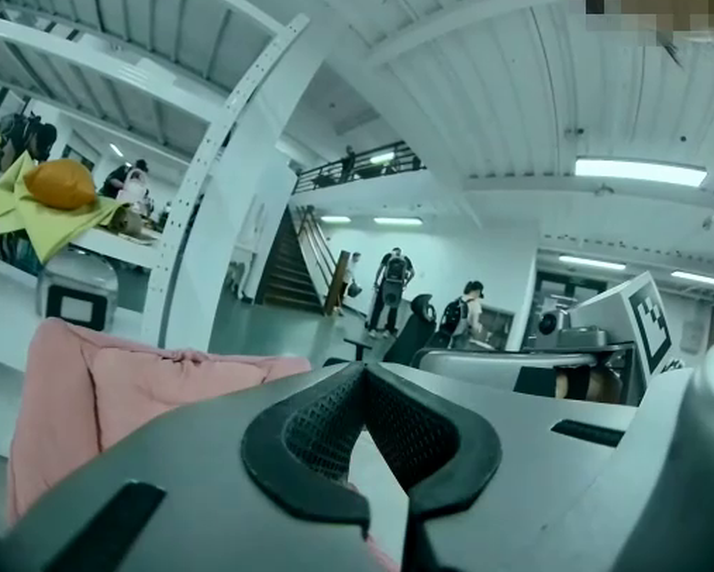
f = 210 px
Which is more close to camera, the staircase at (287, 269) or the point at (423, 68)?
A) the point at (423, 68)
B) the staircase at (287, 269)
A)
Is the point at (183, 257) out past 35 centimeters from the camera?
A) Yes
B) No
A)
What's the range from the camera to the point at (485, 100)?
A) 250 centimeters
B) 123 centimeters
B)
